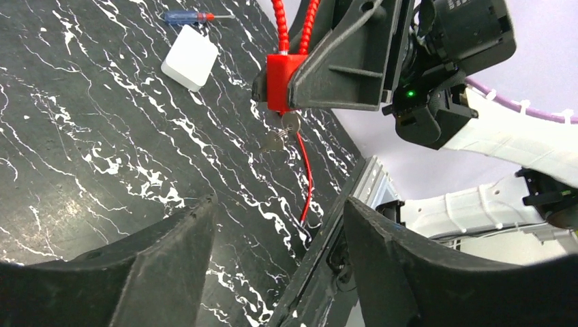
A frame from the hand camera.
Should the end effector go left or right so it's aligned with the plain white box at (x=191, y=57)? left
Distance the end effector must still advance to draw level with the plain white box at (x=191, y=57)? 14.5 in
